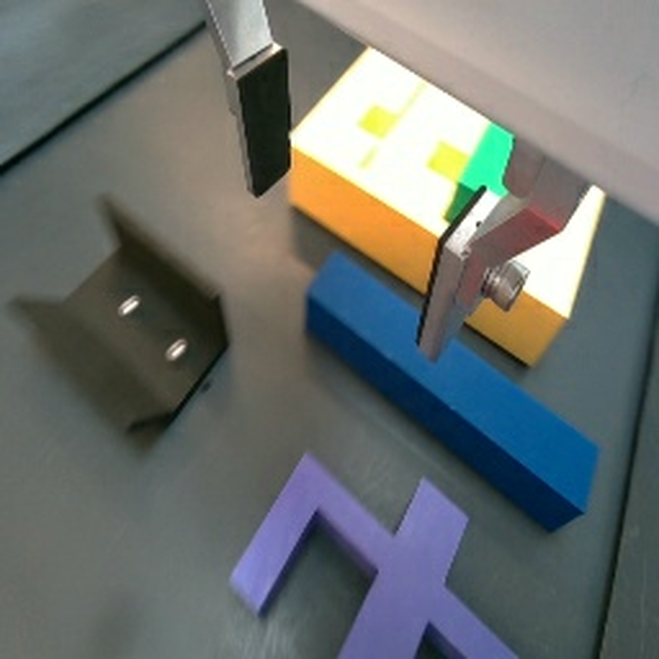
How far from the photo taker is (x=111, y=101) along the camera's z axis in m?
0.422

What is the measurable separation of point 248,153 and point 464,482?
8.23 inches

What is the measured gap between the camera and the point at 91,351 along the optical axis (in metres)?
0.272

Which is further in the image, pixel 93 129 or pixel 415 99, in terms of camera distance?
pixel 93 129

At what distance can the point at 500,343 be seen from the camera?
30.9cm

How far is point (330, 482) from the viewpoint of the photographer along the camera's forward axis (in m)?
0.234

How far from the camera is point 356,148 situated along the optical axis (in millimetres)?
326

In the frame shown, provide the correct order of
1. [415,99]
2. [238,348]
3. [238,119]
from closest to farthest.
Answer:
[238,119] → [238,348] → [415,99]

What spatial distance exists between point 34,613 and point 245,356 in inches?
6.56

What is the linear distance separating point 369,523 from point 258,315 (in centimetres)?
15.0

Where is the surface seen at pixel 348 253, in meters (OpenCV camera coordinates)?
(0.023, -0.049, 0.348)

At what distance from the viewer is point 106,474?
25.8cm

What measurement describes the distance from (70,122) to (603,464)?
52.3 centimetres

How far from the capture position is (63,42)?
1.303ft

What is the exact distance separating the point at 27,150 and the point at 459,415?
0.428 meters

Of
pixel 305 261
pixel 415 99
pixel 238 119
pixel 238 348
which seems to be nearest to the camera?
pixel 238 119

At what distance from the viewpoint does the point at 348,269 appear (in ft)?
0.964

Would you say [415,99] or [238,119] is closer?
[238,119]

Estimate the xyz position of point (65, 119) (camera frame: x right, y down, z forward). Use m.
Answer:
(-0.257, -0.157, 0.398)

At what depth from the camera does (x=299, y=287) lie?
33.0 cm

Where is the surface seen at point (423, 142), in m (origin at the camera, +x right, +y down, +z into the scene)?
(0.086, -0.119, 0.340)

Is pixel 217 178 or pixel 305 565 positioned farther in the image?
pixel 217 178

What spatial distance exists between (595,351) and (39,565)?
0.404 metres
